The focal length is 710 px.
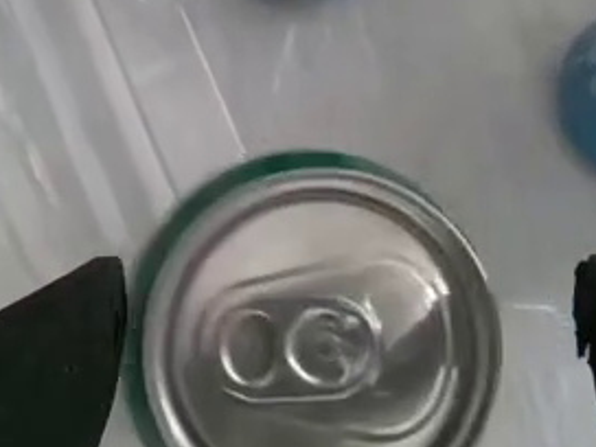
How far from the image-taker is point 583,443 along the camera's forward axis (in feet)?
0.789

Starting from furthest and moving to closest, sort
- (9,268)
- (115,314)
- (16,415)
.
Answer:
1. (9,268)
2. (115,314)
3. (16,415)

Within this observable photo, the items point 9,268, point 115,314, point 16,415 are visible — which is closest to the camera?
point 16,415

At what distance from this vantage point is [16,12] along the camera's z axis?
229 mm

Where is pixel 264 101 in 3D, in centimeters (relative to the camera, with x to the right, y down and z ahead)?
(-1.1, -4.1, 23.7)

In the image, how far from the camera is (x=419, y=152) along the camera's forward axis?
24.1 cm

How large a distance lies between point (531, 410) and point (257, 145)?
12.5cm

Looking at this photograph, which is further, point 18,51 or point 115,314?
point 18,51

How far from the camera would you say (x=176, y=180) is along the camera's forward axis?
0.759ft

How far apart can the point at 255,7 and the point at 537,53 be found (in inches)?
3.98

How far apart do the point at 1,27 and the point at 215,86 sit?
0.241 ft

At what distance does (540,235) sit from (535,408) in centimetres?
5.7

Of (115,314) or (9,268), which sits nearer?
(115,314)

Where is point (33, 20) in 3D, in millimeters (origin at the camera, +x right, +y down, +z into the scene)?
(-88, -67, 230)

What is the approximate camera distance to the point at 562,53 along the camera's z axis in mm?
249

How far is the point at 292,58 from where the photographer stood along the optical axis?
0.239 metres

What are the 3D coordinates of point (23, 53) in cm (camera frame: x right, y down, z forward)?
(-9.1, -5.6, 22.9)

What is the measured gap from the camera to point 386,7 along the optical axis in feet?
0.801

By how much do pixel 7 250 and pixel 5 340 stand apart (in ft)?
0.520

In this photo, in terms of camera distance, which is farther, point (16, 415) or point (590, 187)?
point (590, 187)

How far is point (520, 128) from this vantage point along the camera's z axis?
24.6 cm

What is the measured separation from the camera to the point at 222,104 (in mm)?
235
